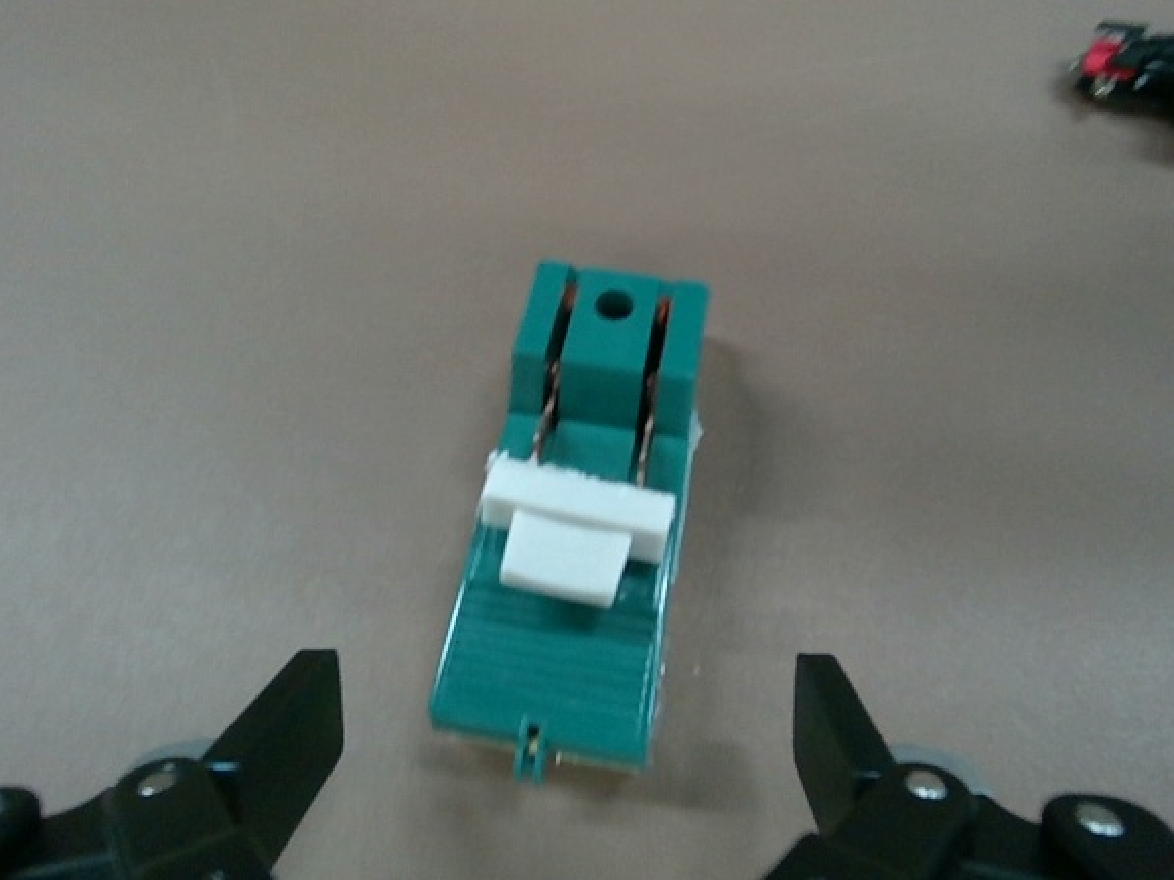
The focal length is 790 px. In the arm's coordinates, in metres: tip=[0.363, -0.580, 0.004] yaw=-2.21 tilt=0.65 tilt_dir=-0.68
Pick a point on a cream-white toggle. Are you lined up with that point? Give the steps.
Cream-white toggle: pixel (570, 532)
Where the gripper would land if lowered vertically: (567, 699)
Offset right in the image ≈ 0.001 m
Offset up in the image ≈ 0.026 m
Image right, in the arm's axes = (cos(yaw), sin(yaw)) = (cos(-2.21), sin(-2.21)) = (-0.597, -0.803)
Image up, in the arm's axes = (-sin(yaw), cos(yaw)) = (0.803, -0.597)
Move = offset right · image right + offset up · image up = 0.001 · (-0.597, -0.803) + 0.026 · (0.803, -0.597) = (0.020, -0.016) m
Target = tip + move = (0.363, -0.580) + (0.020, -0.016) = (0.383, -0.596) m
Distance to move = √(0.020² + (-0.016)²) = 0.026 m
Lined up (within 0.02 m)? 0.026 ≥ 0.02, so no
